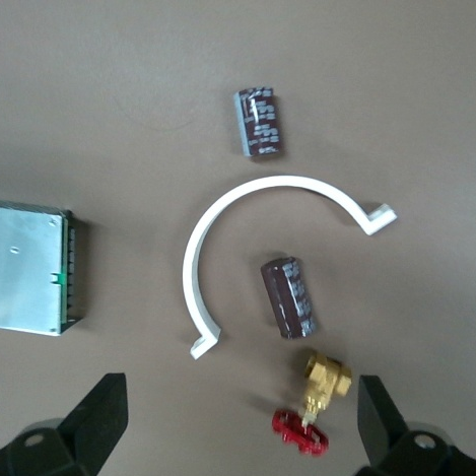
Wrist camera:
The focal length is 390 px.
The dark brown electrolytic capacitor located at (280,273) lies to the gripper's right.
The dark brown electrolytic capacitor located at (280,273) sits 12.1 inches from the camera.
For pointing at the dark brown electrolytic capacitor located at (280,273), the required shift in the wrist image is up.
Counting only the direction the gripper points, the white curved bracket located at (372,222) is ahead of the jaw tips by 5.5 inches.
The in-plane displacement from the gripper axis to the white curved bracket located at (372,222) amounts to 3.5 inches right and 2.7 inches up.
